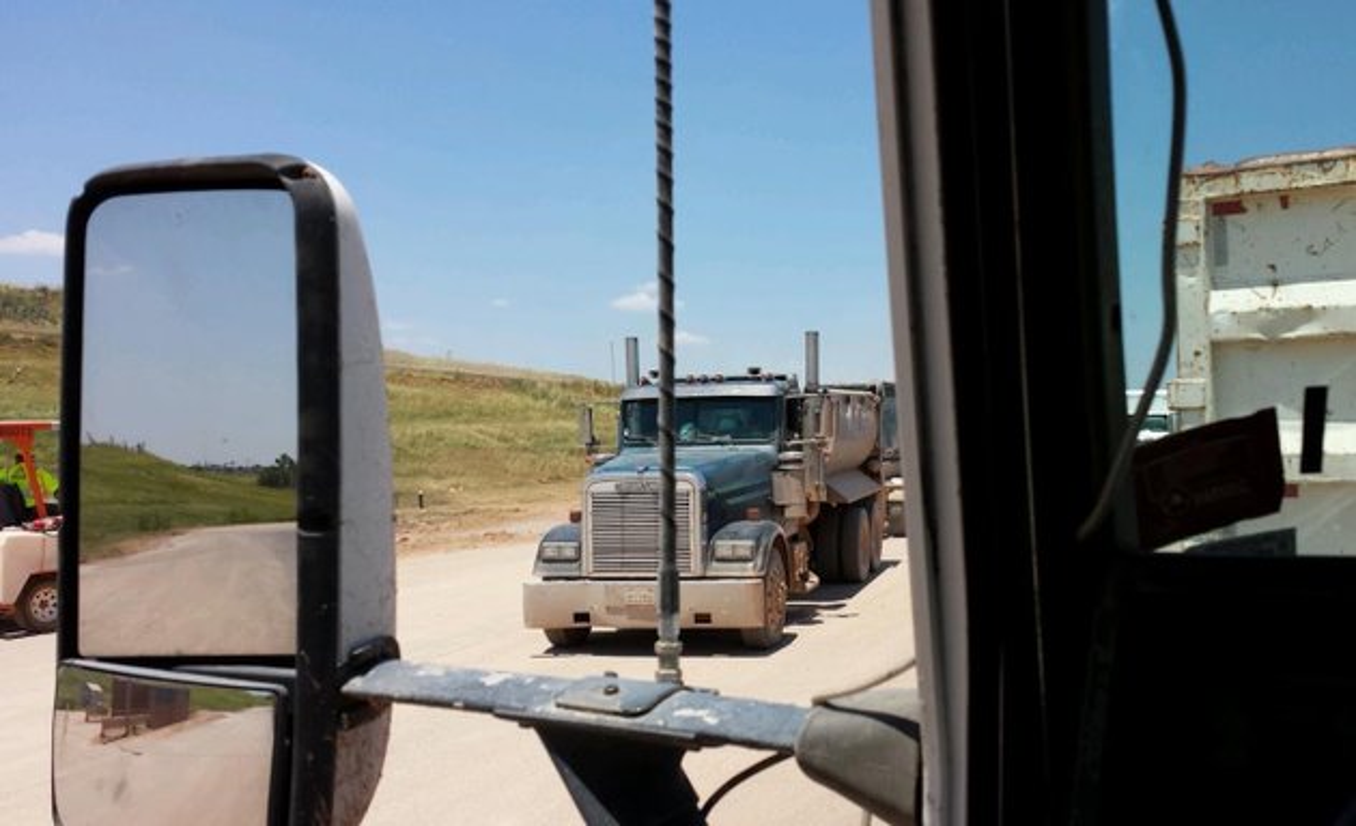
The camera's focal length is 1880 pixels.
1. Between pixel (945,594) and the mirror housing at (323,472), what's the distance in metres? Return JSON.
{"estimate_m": 0.52}
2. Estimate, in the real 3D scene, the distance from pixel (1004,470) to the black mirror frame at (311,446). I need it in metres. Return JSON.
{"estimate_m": 0.57}
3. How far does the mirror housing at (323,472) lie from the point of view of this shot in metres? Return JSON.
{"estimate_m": 1.56}
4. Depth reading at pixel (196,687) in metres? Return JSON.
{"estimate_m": 1.59}
